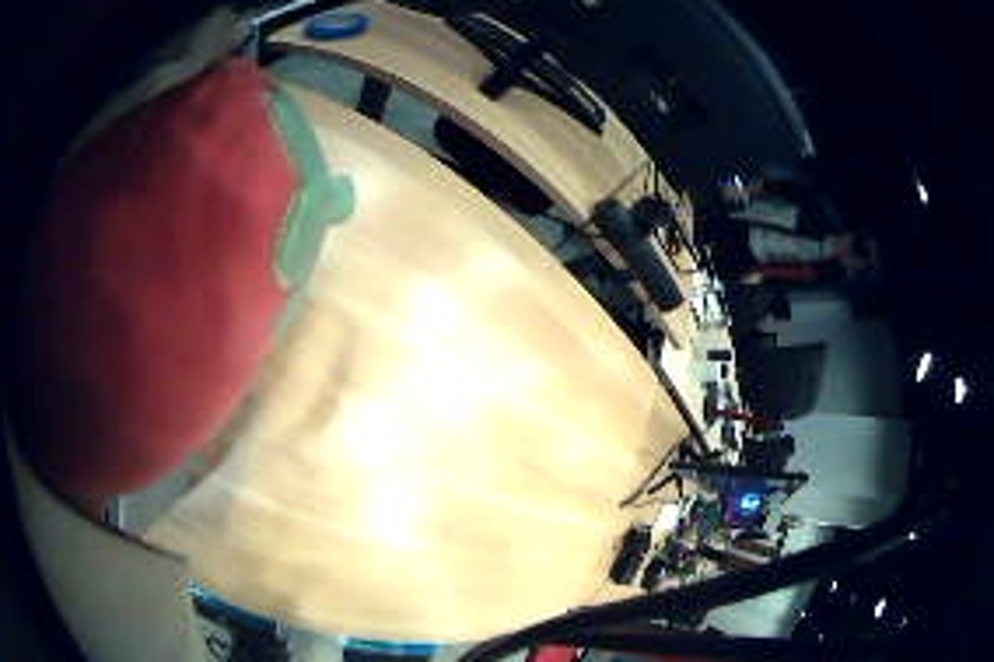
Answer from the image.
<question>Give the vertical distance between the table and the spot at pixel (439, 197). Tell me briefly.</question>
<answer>It's 0 millimetres up.</answer>
